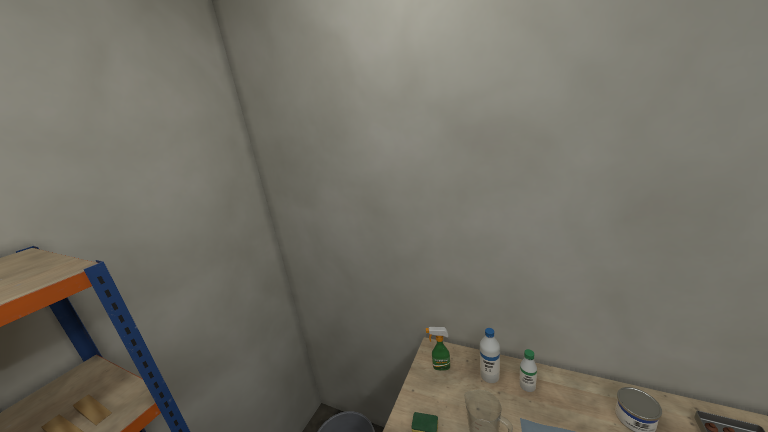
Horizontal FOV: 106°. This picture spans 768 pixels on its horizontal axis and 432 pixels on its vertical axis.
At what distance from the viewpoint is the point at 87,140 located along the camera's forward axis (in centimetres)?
100.0

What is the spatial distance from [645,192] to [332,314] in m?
1.616

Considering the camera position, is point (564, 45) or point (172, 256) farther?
point (172, 256)

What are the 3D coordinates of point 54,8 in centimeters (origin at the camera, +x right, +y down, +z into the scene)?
(-104.1, -65.5, 91.9)

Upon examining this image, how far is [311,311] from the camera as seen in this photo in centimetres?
189.7

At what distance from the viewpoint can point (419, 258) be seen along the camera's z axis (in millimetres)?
1395

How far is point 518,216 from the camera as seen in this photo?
113.2cm

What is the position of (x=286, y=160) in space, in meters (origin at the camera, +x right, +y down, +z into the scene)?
(-0.511, -0.291, 1.525)

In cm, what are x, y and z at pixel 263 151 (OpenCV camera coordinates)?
(-65.0, -34.8, 157.1)

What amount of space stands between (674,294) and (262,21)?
1939 millimetres

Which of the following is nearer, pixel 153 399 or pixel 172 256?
pixel 153 399

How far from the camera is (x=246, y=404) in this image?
163.1 centimetres

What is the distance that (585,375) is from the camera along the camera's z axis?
4.056 ft

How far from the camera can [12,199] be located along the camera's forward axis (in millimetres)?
859

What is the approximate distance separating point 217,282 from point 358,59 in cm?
123.6

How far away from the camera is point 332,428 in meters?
1.682

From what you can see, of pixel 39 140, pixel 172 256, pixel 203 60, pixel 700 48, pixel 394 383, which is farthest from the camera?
pixel 394 383

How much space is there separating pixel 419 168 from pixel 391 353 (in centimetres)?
113.0

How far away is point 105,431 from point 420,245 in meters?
1.160

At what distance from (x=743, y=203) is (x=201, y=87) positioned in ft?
6.662

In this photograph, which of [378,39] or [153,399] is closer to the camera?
[153,399]

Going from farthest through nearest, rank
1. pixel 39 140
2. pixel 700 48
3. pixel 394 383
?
pixel 394 383 → pixel 39 140 → pixel 700 48

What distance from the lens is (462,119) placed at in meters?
1.091
